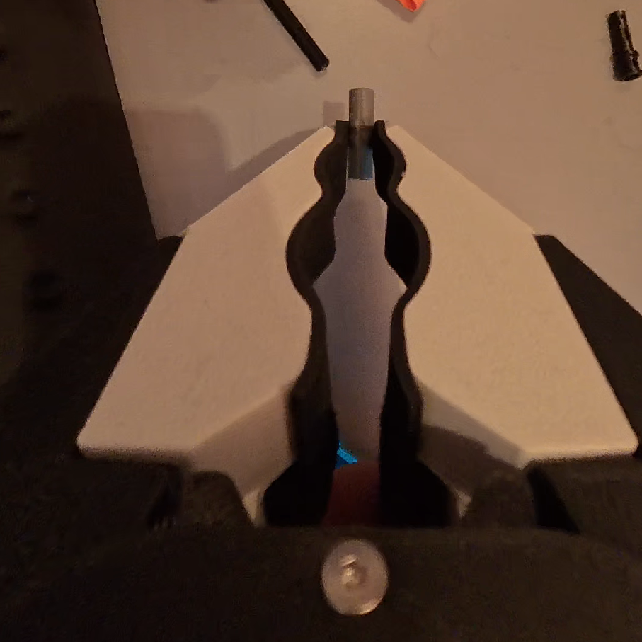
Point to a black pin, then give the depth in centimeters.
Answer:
(623,45), 16.7 centimeters

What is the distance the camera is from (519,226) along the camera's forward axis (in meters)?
0.094

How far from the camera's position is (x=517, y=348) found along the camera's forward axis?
77mm

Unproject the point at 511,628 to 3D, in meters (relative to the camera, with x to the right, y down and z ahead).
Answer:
(0.016, 0.024, 0.053)

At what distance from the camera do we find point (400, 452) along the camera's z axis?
175mm

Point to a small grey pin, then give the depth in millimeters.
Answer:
(360, 107), 140 millimeters

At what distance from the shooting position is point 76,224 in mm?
145

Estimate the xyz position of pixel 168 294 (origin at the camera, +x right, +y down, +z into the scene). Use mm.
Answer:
(-22, -5, 86)

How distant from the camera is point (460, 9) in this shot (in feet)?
0.547

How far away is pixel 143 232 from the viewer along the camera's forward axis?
15.5cm

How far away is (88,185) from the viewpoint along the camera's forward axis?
0.479 ft

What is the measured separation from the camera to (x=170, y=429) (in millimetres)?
72

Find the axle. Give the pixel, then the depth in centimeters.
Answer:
[294, 27], 15.8 centimeters
